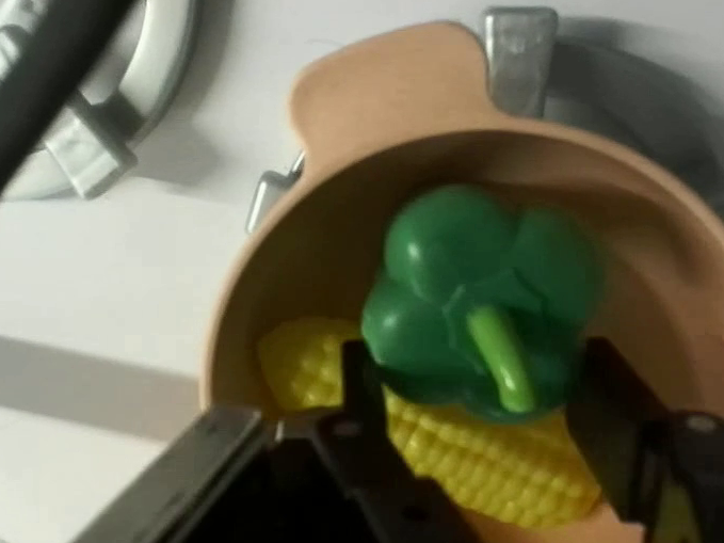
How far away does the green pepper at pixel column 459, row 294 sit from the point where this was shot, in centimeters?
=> 14.5 centimeters
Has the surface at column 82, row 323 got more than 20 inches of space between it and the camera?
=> no
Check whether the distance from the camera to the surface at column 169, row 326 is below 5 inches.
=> no
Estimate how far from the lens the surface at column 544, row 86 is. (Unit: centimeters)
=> 19.6 centimeters
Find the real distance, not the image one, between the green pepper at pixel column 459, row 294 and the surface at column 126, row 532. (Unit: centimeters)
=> 7.3 centimeters
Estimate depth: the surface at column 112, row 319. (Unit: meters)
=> 0.248 meters
